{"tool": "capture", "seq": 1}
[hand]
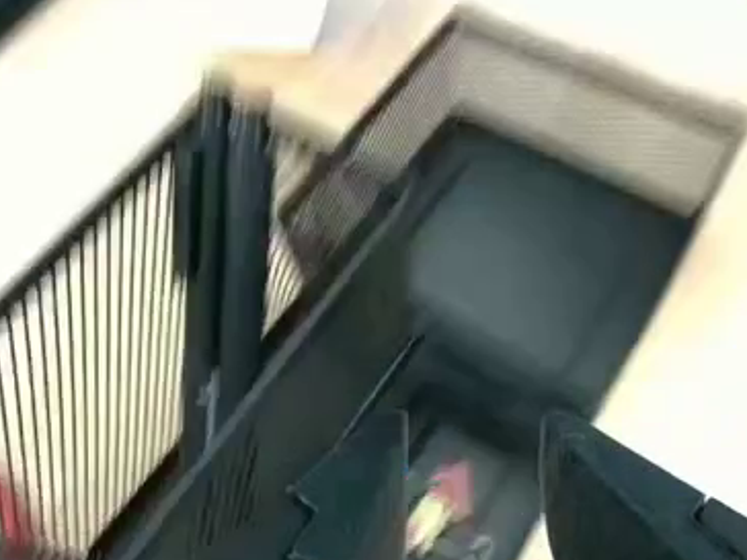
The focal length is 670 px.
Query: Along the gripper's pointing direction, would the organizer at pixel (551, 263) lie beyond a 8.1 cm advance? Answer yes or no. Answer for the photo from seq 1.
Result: yes
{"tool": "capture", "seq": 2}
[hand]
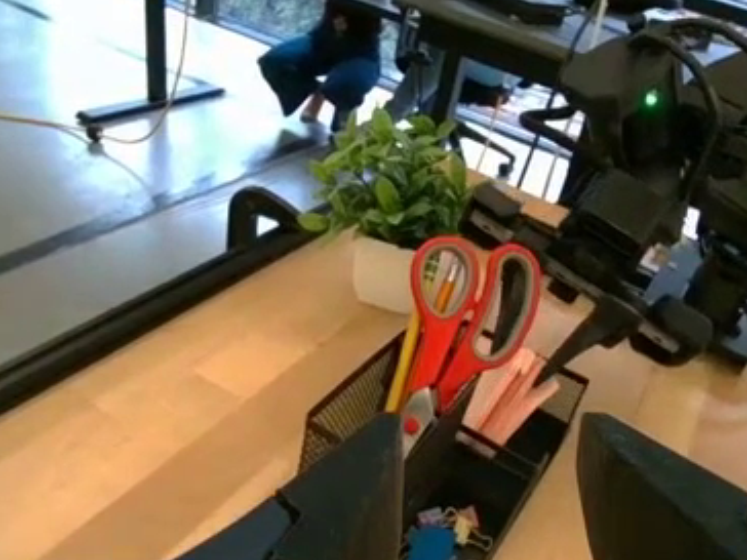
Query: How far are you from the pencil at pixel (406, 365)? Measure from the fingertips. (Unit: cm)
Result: 26.3
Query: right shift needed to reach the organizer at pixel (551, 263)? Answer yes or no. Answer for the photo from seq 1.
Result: yes
